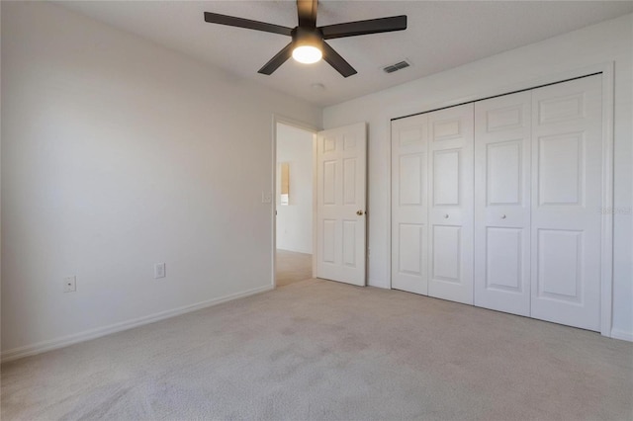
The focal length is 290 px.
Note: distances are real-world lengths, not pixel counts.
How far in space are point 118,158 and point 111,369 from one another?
1.52 metres

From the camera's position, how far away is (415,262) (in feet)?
11.1

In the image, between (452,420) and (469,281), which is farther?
(469,281)

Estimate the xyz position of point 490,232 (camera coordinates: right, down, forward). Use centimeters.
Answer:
(167, 21, 284)

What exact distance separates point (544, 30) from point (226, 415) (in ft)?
11.4

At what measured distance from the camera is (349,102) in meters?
3.92

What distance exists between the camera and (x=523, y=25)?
2.30 metres

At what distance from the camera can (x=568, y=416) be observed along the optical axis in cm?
139

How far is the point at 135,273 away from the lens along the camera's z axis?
8.04ft

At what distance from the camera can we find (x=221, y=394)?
1.55 metres

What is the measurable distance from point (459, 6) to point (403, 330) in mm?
2447

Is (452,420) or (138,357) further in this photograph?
(138,357)

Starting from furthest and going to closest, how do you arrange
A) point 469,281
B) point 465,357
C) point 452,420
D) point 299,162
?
point 299,162 > point 469,281 > point 465,357 > point 452,420

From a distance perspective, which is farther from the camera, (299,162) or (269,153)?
(299,162)

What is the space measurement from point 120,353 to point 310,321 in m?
1.39

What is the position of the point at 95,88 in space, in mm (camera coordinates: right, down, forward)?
(-1672, -924, 2229)

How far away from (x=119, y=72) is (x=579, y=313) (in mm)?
4175

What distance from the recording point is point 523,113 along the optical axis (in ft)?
8.68

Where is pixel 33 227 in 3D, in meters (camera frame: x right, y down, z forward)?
(-1.91, 0.12, 1.98)

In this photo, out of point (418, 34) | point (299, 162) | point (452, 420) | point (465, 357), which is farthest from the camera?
point (299, 162)

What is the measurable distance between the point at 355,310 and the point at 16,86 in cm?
305

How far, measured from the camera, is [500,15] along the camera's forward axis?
2.18 metres

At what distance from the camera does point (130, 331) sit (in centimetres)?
234
